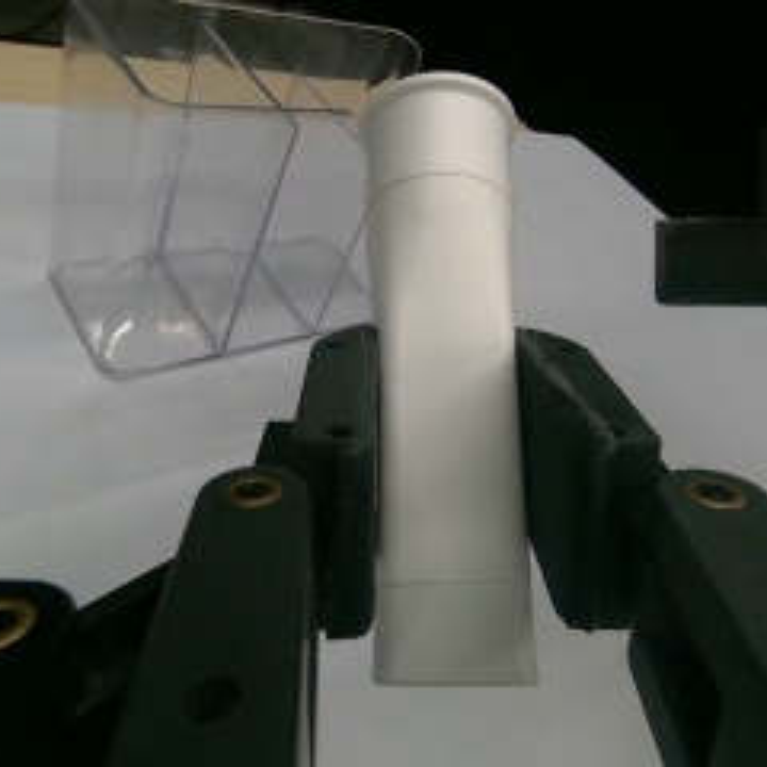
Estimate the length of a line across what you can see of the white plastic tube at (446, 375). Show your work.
Actual span ≈ 8.2 cm
Edge pixels: (438, 74), (455, 684)
Span in pixels = √((455 − 438)² + (684 − 74)²) = 610 px
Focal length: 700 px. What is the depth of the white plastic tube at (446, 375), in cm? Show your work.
Distance = focal length × actual span / span in pixels = 700 × 8.2 / 610 = 9.4 cm
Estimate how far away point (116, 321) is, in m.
0.21
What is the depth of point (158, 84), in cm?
21.8
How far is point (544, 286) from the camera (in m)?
0.39
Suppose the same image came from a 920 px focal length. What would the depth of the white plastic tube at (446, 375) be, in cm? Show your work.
Distance = focal length × actual span / span in pixels = 920 × 8.2 / 610 = 12.4 cm
